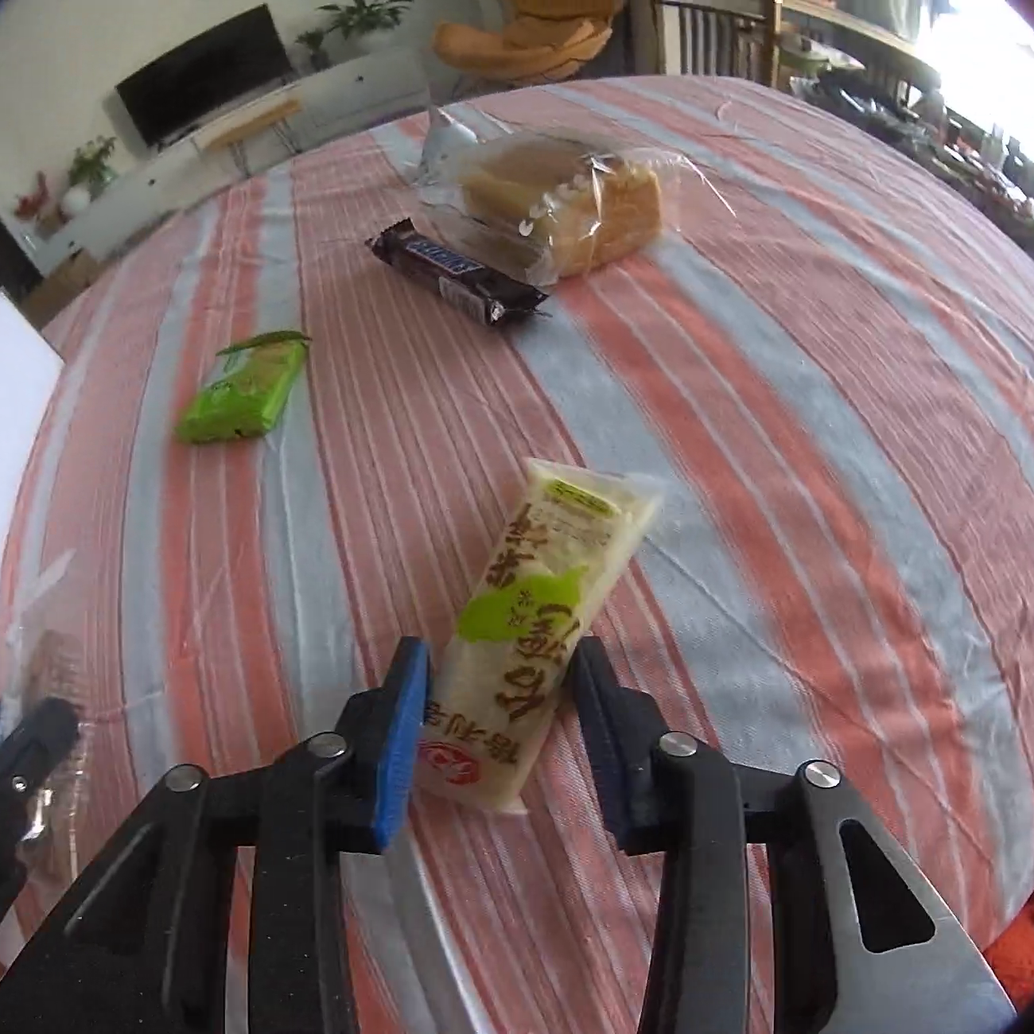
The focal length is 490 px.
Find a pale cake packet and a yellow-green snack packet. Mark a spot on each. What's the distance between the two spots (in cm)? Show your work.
Pale cake packet: at (579, 526), depth ~ 12.6 cm
Yellow-green snack packet: at (243, 396), depth ~ 18.3 cm
Difference in the image plane ~ 13.9 cm
Depth difference = 18.3 - 12.6 = 5.7 cm
Total distance = sqrt(difference in the image plane**2 + depth difference**2) = sqrt(13.9**2 + 5.7**2) = 15.0 cm
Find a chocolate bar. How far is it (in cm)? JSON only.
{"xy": [495, 299], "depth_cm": 17.4}
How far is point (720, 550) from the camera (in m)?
0.133
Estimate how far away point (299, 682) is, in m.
0.136
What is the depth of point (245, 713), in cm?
13.3
